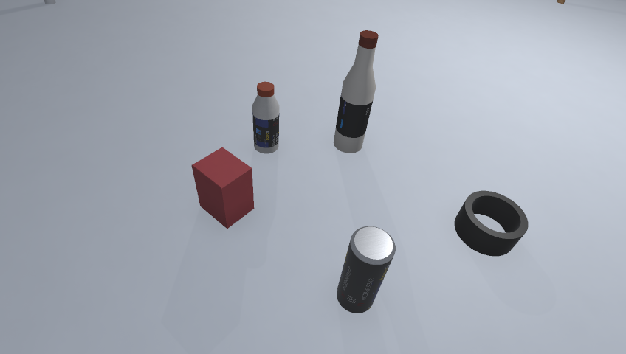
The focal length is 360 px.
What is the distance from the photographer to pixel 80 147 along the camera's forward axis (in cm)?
67.9

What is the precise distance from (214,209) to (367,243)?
266 millimetres

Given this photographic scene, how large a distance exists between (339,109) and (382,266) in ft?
1.166

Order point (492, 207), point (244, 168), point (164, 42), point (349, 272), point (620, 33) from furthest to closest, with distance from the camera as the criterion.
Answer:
point (620, 33) → point (164, 42) → point (492, 207) → point (244, 168) → point (349, 272)

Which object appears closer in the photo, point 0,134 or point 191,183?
point 191,183

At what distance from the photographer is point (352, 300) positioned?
1.548ft

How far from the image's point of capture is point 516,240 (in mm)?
558

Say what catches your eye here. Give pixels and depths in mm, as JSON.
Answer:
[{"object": "can", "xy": [365, 268], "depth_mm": 414}, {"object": "box", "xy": [224, 186], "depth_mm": 514}, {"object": "bottle", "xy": [356, 96], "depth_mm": 638}]

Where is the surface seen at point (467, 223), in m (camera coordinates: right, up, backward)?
(0.246, -0.075, -0.580)

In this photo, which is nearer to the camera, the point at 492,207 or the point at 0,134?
the point at 492,207

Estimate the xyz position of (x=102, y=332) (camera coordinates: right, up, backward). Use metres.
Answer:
(-0.263, -0.194, -0.454)

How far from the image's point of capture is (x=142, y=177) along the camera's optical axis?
0.641 m

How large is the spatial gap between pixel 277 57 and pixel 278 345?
2.456ft

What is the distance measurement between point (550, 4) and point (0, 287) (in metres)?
1.905

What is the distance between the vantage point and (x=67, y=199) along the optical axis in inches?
23.36

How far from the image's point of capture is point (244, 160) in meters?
0.692

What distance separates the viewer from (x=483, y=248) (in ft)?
1.889

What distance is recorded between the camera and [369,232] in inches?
16.92
